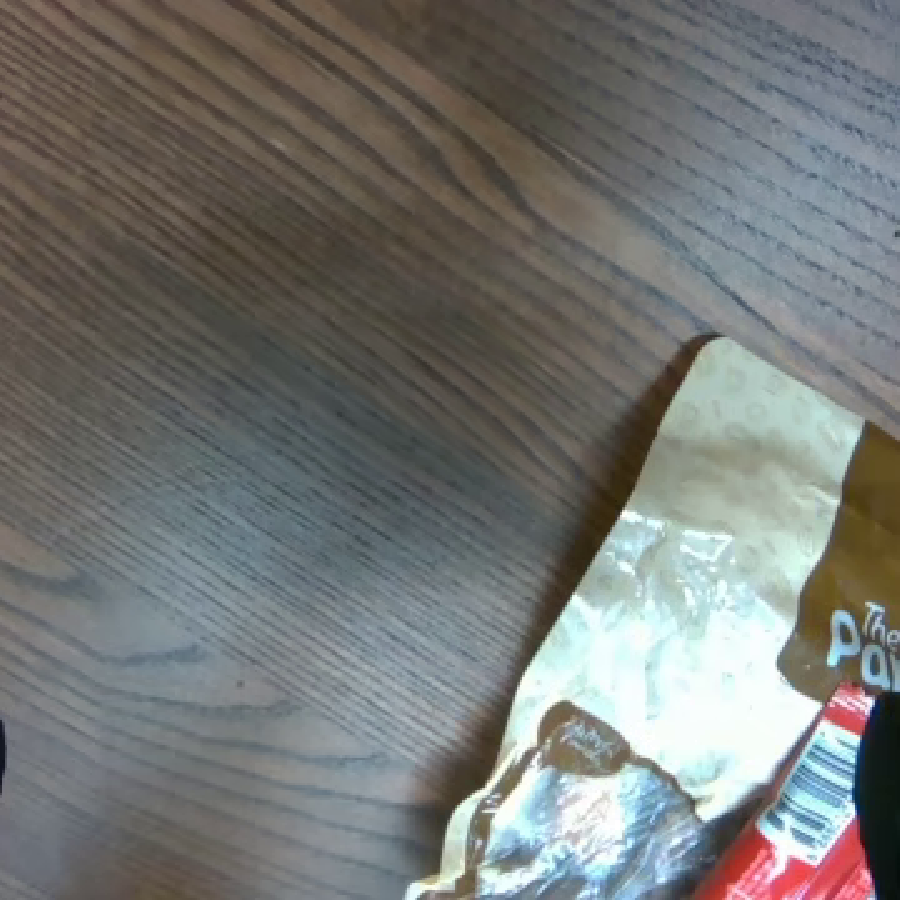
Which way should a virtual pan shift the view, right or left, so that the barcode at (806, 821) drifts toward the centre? right
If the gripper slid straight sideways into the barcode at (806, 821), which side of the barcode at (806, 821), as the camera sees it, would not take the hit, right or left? right
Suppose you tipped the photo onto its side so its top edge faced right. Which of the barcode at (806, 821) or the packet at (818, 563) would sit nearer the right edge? the packet
